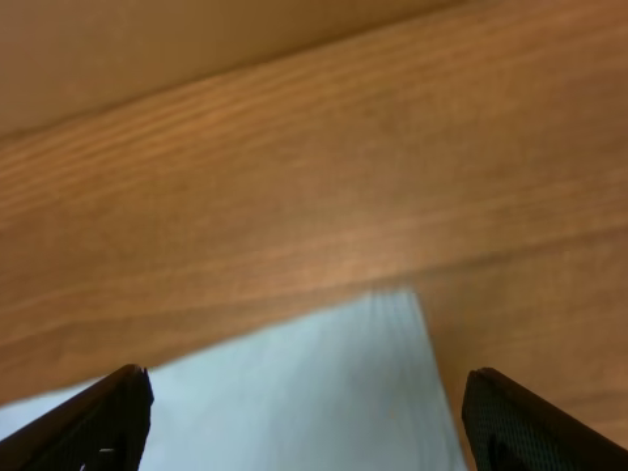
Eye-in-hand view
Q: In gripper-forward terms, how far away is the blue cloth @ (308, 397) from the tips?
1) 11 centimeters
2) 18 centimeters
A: 1)
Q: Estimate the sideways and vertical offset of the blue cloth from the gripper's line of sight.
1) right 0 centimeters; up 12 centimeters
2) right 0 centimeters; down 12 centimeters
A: 2)
